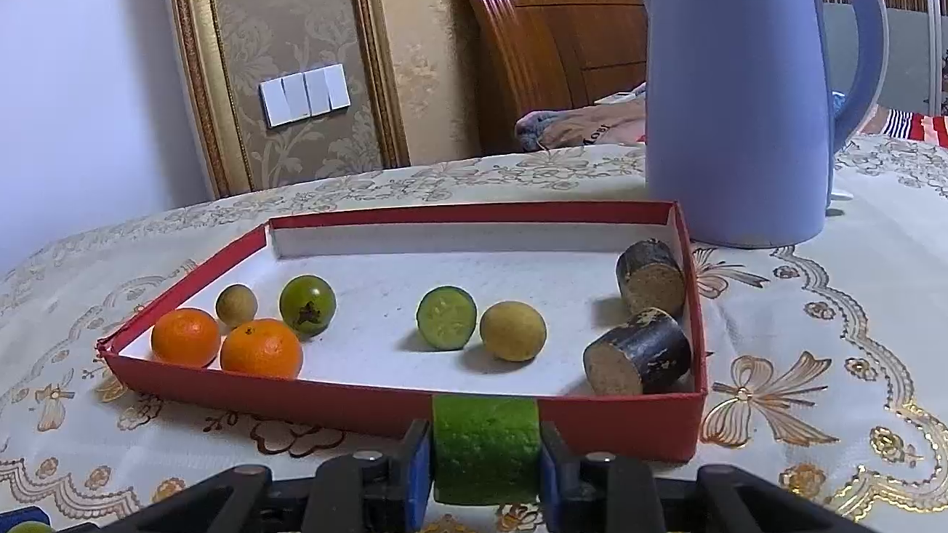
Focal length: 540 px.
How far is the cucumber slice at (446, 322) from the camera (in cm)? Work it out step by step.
Physical size ≈ 3.3 cm
Endpoints: (446, 286), (446, 351)
Size in pixels = 351 − 286 = 65 px
Distance from the camera = focal length × physical size ÷ size in pixels = 540 × 3.3 ÷ 65 = 27.4 cm
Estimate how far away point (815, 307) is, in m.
0.264
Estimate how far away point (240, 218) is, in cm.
57.7
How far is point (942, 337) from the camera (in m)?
0.216
